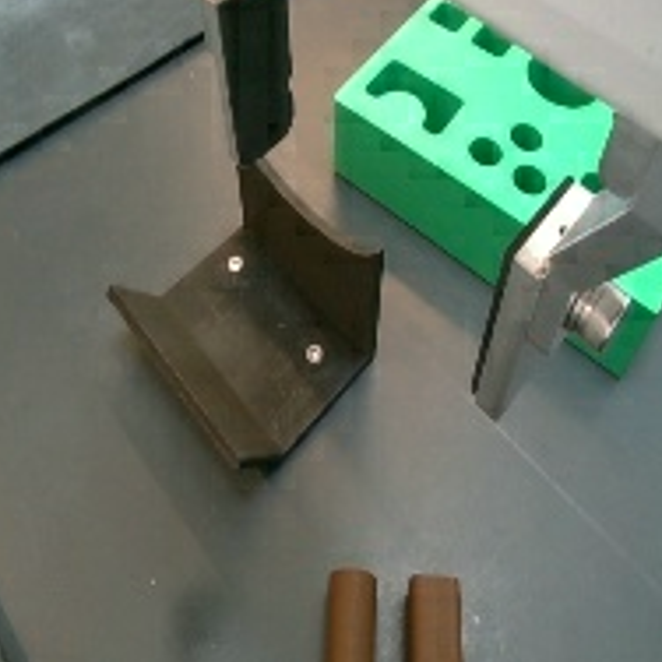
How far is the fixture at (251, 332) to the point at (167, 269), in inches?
About 3.0 in, straight-line.
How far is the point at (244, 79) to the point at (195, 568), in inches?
About 7.8 in, straight-line.
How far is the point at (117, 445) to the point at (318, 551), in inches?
About 4.9 in, straight-line.
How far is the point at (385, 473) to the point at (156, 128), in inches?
About 11.1 in, straight-line.
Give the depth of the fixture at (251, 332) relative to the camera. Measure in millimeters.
The depth is 343 mm.
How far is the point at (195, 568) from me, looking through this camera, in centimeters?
Roughly 28.3 cm from the viewpoint.
